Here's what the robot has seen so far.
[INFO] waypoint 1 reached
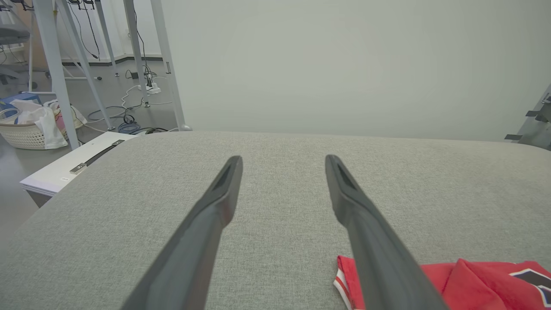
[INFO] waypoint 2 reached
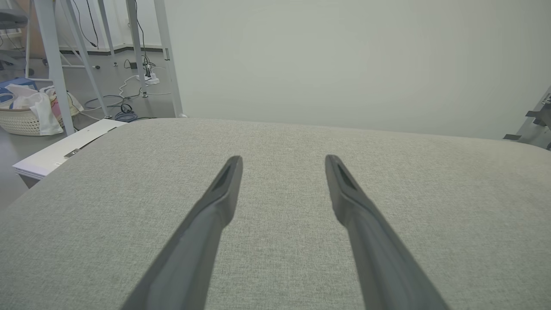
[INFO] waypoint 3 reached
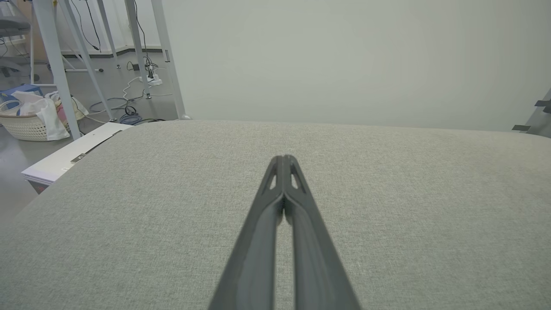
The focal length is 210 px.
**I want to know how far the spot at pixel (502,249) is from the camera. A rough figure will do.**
22 cm

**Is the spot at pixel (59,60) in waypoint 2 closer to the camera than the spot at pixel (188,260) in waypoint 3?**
no

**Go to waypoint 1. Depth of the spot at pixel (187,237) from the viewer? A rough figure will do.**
6 cm

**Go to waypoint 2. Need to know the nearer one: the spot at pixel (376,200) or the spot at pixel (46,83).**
the spot at pixel (376,200)

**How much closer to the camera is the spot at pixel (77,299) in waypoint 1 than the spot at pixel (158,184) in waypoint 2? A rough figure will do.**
9 cm

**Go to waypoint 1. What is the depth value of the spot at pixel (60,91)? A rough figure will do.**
82 cm

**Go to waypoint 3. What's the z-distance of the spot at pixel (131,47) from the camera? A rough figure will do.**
237 cm

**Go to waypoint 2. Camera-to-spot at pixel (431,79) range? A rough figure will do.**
61 cm

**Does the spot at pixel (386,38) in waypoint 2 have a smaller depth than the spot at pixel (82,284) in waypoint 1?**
no

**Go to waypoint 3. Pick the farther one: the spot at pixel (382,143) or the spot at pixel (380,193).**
the spot at pixel (382,143)

